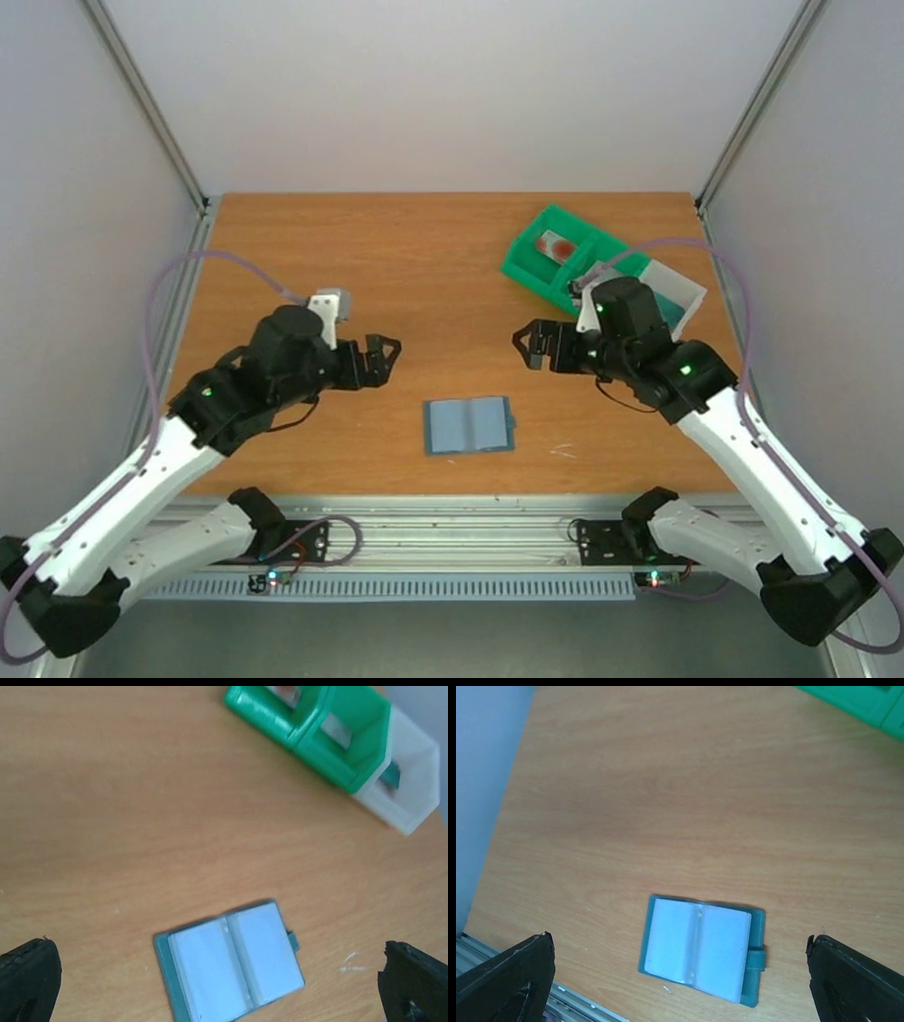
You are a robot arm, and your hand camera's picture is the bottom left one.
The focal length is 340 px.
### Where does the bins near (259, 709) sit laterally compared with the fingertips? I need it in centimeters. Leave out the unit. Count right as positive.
+5.0

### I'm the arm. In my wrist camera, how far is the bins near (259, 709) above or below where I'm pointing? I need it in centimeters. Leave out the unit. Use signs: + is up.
+2.8

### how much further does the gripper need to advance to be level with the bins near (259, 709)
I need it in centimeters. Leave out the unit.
42.6

